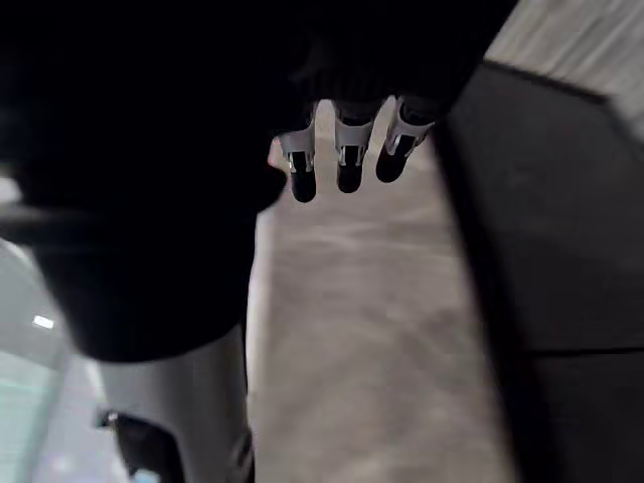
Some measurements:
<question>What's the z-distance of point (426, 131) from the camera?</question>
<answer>5 inches</answer>
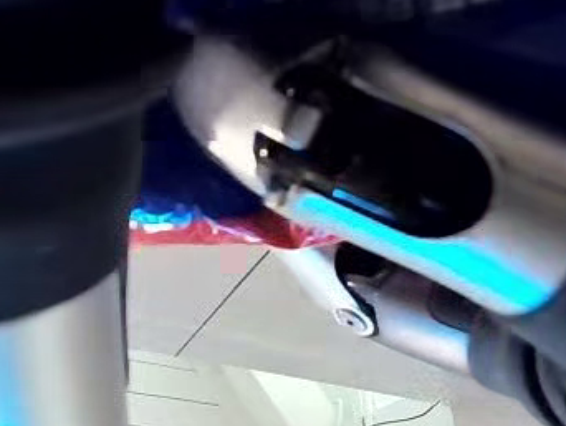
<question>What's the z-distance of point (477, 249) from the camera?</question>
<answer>3 inches</answer>
